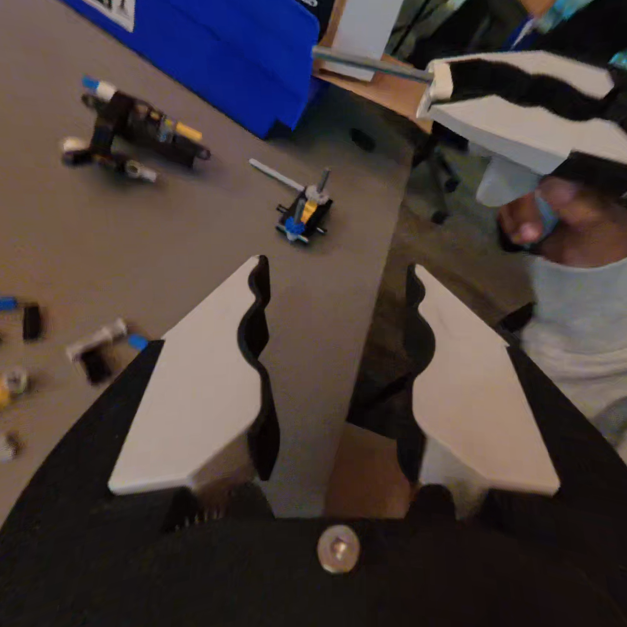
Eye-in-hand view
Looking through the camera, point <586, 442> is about 0.07 metres away.
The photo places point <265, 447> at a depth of 0.07 metres.
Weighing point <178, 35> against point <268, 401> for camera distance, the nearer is point <268, 401>.
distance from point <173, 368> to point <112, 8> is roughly 0.31 metres
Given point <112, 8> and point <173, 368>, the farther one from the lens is point <112, 8>.
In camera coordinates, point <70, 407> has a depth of 0.16 metres.
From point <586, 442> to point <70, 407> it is 0.18 metres.
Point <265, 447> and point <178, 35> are 0.30 metres apart.
